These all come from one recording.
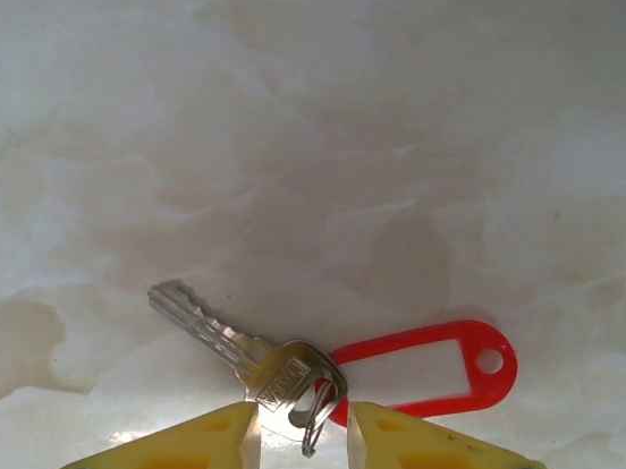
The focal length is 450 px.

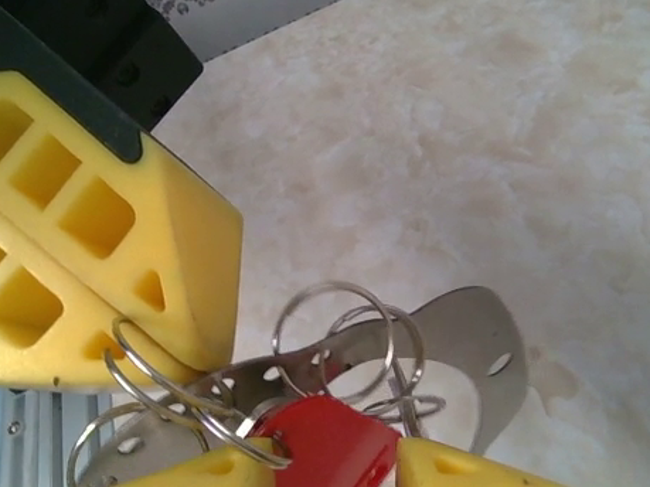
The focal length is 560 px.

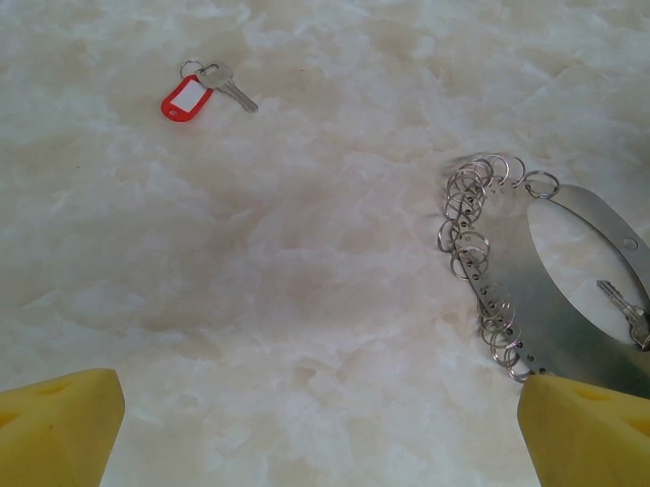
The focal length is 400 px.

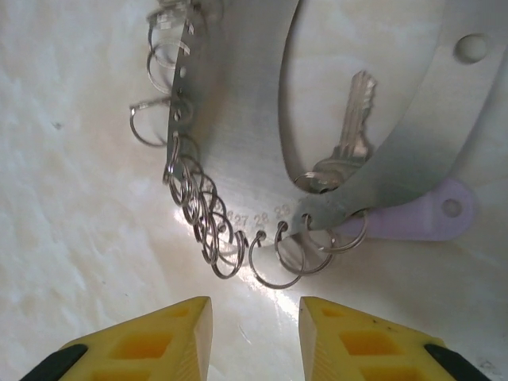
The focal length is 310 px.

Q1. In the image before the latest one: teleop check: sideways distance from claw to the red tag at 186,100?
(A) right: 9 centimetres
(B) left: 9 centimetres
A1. (B)

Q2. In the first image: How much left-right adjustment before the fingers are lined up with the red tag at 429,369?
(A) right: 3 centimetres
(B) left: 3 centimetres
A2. (A)

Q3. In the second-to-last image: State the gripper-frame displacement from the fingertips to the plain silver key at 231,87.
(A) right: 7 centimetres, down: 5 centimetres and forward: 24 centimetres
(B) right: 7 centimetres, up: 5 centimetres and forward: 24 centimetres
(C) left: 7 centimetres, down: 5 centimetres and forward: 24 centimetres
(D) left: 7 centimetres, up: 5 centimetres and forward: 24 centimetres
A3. (D)

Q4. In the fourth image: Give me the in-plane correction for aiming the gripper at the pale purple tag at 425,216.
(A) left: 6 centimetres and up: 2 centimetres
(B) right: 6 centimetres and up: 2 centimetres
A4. (B)

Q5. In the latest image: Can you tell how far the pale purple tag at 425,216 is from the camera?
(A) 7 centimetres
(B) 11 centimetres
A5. (B)

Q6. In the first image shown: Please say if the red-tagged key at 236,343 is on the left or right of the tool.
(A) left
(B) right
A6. (A)

